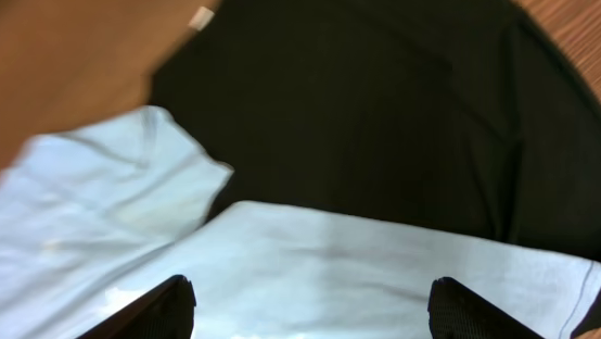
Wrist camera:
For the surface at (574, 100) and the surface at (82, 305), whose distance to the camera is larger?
The surface at (82, 305)
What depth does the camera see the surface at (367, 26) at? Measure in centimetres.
34 cm
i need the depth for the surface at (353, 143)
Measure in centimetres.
35 cm
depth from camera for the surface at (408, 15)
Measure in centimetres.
34 cm
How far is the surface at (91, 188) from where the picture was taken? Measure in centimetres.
38 cm
